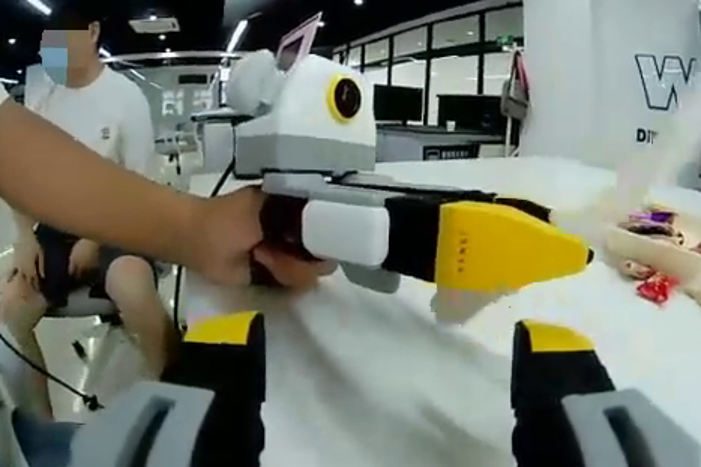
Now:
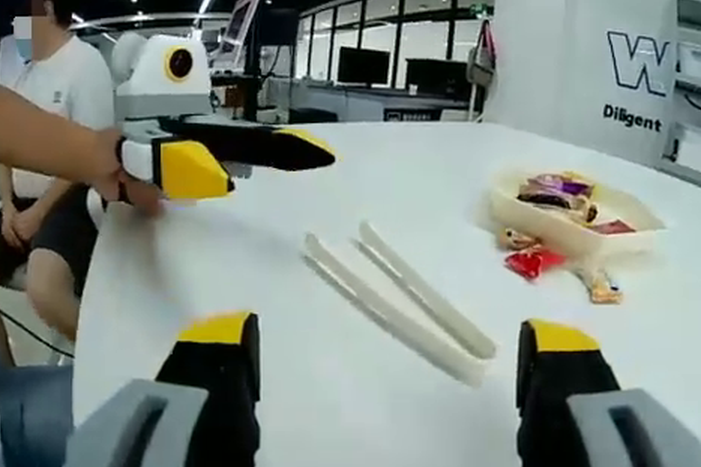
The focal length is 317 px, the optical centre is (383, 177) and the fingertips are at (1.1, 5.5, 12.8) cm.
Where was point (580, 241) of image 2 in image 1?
[687, 264]
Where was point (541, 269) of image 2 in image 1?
[668, 293]
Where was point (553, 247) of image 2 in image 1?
[666, 272]
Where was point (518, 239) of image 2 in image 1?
[638, 269]
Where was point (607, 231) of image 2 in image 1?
out of view
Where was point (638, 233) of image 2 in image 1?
out of view
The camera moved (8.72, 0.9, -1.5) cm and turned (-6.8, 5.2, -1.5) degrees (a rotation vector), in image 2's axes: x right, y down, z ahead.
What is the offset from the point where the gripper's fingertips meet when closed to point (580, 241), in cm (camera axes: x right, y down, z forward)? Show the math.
Same point in image 1: (687, 264)
Lens distortion: too large to triangulate
Depth by eye ~ 20.5 cm
Right of the camera ~ 15.0 cm
Down from the camera ~ 4.8 cm
Offset = (right, down, depth) - fingertips = (15.0, 4.8, 20.5) - (1.1, 5.5, 12.8) = (13.9, -0.7, 7.7) cm
If I closed now, would that point be between the fingertips? no
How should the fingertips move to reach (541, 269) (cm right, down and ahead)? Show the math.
Same point in image 1: (668, 293)
Lens distortion: too large to triangulate
Depth by eye ~ 19.6 cm
Right of the camera ~ 11.1 cm
Down from the camera ~ 6.4 cm
Offset = (right, down, depth) - fingertips = (11.1, 6.4, 19.6) - (1.1, 5.5, 12.8) = (10.0, 0.9, 6.8) cm
If I closed now, would that point be between the fingertips? no
